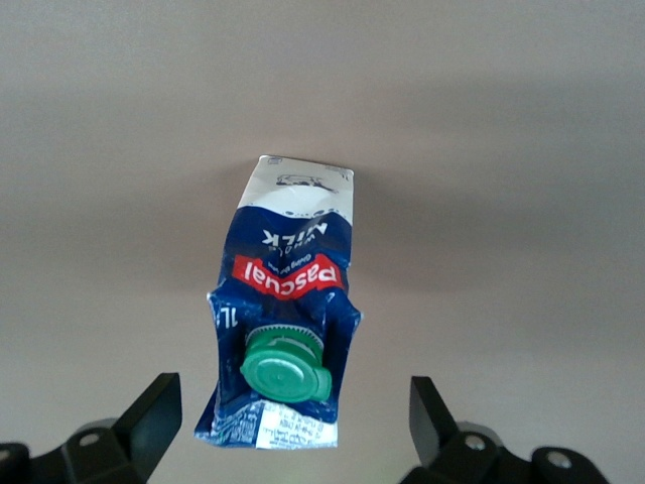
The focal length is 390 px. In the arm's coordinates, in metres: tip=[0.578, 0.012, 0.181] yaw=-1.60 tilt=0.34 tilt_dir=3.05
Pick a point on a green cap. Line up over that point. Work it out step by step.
Green cap: at (283, 368)
Going straight down, the gripper lands at: (299, 385)
Offset right in the image ≈ -0.005 m
Offset up in the image ≈ 0.022 m
Image right, in the arm's axes = (cos(yaw), sin(yaw)) = (cos(-1.60), sin(-1.60)) = (-0.029, -1.000)
Image up, in the arm's axes = (-sin(yaw), cos(yaw)) = (1.000, -0.029)
Move = offset right · image right + offset up · image up = -0.005 · (-0.029, -1.000) + 0.022 · (1.000, -0.029) = (0.022, 0.004) m
Goal = tip + move = (0.578, 0.012) + (0.022, 0.004) = (0.600, 0.016) m
Length of the move = √(0.022² + 0.004²) = 0.022 m
Lined up already (within 0.02 m)? 0.022 ≥ 0.02, so no
